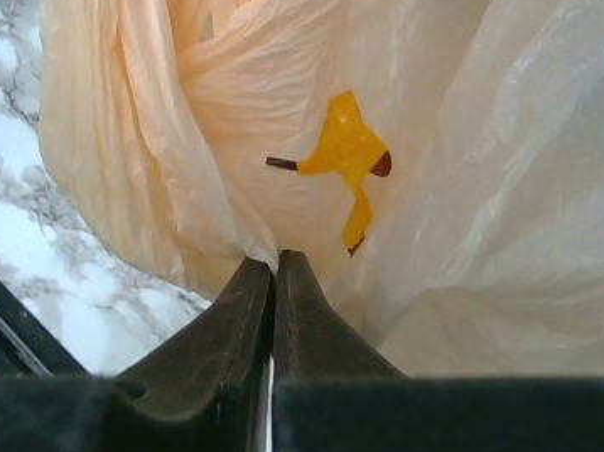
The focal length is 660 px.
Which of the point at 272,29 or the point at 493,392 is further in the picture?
the point at 272,29

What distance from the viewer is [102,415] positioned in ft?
0.118

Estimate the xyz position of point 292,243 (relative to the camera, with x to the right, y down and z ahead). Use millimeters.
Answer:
(-2, 4, 143)

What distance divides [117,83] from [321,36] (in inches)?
1.66

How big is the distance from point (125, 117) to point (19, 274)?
0.962 ft

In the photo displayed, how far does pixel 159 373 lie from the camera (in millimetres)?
83

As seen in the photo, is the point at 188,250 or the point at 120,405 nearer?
the point at 120,405

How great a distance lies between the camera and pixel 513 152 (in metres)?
0.115

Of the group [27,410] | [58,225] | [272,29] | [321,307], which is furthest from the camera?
[58,225]

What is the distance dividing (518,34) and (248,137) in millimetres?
57

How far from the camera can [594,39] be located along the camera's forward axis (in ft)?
0.367

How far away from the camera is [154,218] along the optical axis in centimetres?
13.7

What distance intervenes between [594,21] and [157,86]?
0.261ft

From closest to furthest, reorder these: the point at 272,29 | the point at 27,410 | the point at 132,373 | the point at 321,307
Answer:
the point at 27,410 < the point at 132,373 < the point at 321,307 < the point at 272,29

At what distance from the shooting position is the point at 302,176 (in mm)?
143

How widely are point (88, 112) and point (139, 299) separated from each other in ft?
0.749

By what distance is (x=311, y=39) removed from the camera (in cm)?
13.4

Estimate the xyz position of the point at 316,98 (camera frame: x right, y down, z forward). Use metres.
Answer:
(0.003, -0.027, 0.140)

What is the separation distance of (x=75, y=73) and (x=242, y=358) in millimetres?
71

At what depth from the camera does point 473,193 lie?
0.381 ft

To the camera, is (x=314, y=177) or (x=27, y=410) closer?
(x=27, y=410)

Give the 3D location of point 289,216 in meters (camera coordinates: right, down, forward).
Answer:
(-0.003, -0.002, 0.143)

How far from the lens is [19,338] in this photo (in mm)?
385
